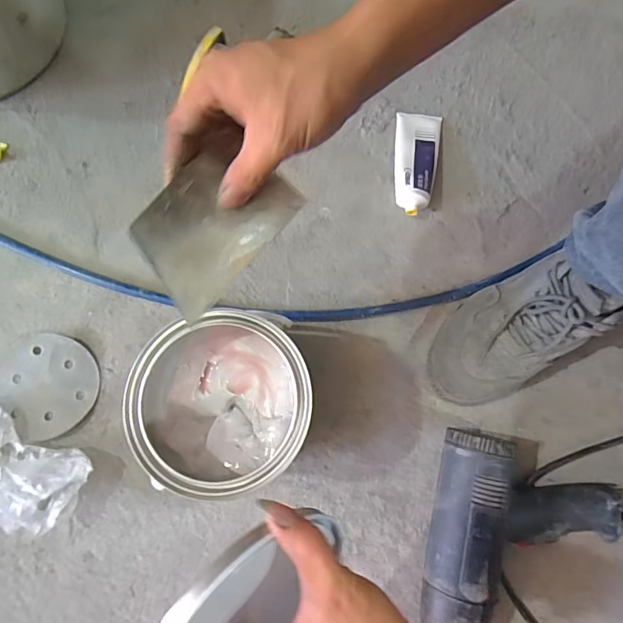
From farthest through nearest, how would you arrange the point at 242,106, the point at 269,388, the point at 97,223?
the point at 97,223 > the point at 269,388 > the point at 242,106

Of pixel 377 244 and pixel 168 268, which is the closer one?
pixel 168 268

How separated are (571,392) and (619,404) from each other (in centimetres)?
5.4

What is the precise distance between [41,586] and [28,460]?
0.427 ft

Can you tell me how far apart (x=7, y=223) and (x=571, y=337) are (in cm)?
65.2

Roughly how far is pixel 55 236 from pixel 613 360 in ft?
2.238

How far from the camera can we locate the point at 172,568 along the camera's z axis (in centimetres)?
49.1

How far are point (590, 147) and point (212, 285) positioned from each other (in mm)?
538

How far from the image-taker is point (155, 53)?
0.596 m

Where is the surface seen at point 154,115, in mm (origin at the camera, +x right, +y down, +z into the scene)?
(-201, -253, 569)

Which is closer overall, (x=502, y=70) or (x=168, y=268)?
(x=168, y=268)

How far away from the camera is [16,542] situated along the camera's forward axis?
498 mm

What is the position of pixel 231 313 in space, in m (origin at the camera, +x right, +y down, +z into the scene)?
(-0.067, 0.001, 0.382)

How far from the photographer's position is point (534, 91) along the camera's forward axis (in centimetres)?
58.1

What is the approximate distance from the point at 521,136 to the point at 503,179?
6.4 centimetres

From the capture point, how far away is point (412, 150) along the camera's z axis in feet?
1.786

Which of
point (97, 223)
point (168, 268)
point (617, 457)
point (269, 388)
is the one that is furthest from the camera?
point (97, 223)

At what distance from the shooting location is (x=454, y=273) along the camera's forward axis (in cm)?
53.4

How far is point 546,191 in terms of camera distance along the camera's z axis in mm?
552

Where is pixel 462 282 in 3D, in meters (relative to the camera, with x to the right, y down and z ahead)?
(0.180, -0.036, 0.531)

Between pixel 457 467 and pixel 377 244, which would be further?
pixel 377 244

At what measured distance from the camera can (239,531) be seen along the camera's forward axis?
0.501 metres

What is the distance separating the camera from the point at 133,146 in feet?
1.826
